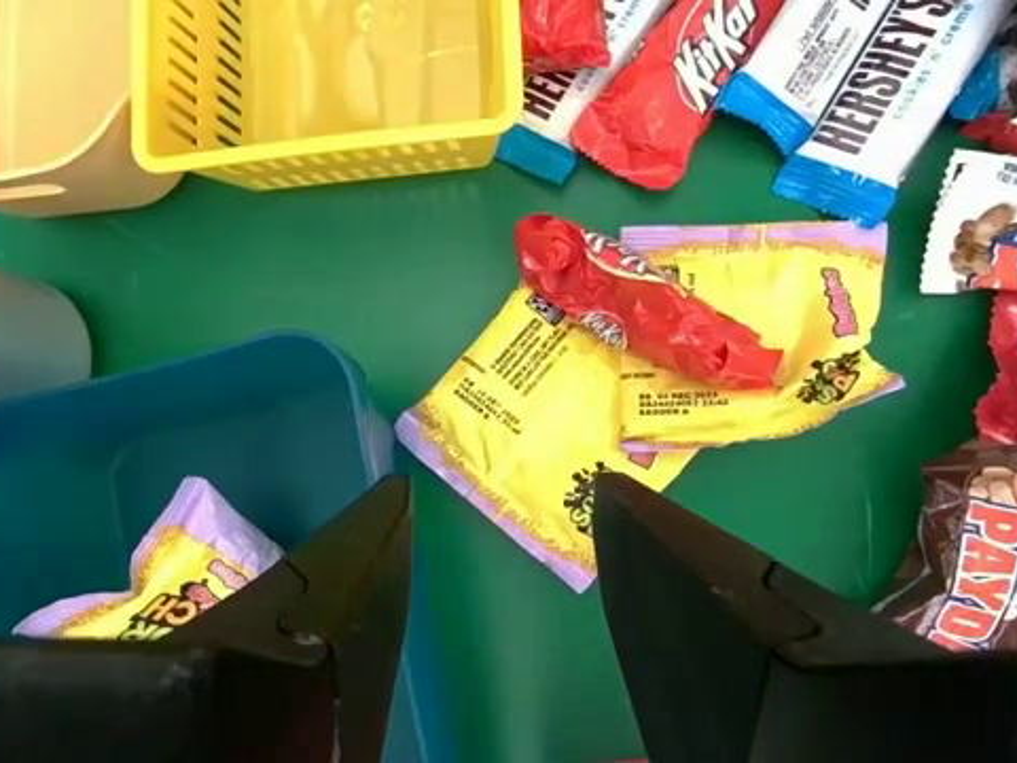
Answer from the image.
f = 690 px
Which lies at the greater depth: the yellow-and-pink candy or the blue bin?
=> the blue bin
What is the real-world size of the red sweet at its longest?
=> 8.7 cm
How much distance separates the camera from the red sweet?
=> 20.0 cm
